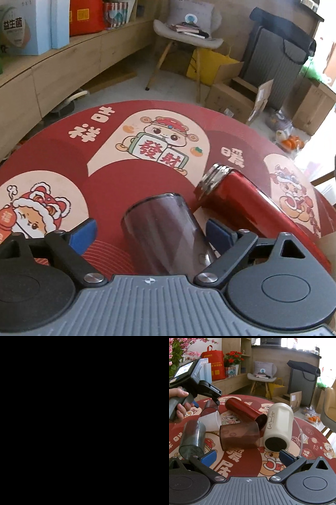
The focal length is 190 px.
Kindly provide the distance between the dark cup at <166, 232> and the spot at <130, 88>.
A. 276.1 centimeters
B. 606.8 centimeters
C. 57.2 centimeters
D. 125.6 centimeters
D. 125.6 centimeters
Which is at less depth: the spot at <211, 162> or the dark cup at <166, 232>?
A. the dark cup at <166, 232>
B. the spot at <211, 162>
A. the dark cup at <166, 232>
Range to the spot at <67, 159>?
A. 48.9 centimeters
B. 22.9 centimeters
B. 22.9 centimeters
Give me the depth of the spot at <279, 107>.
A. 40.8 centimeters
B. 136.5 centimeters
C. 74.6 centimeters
B. 136.5 centimeters
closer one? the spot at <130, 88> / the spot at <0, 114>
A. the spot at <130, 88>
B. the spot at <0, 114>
B. the spot at <0, 114>
